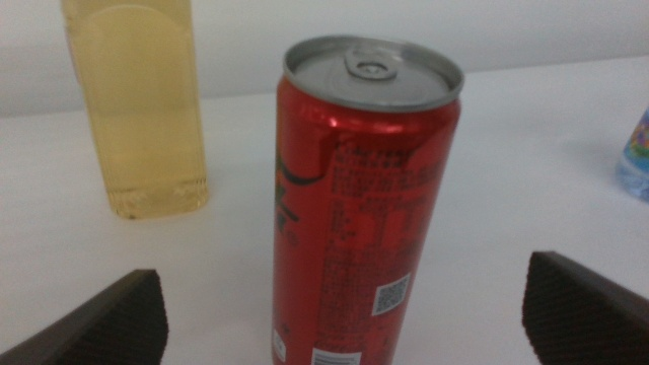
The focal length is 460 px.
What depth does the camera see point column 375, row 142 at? It's about 0.120 meters away.
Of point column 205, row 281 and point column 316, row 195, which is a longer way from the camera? Looks like point column 205, row 281.
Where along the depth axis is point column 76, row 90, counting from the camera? 0.428 meters or so.
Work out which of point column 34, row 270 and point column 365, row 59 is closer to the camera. Point column 365, row 59, it seems.
